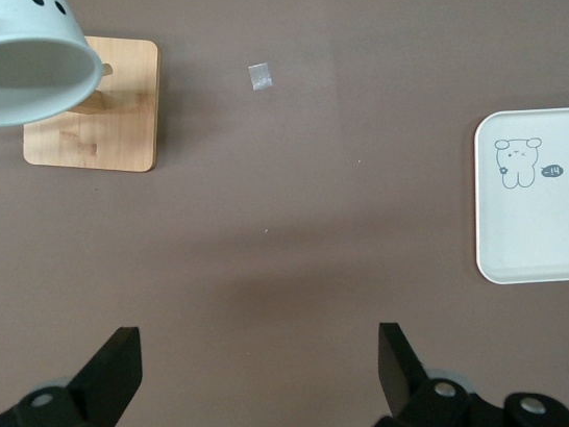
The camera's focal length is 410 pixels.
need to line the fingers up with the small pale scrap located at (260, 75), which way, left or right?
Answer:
left
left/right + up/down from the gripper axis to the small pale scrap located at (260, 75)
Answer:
2.5 cm to the left, 16.4 cm up
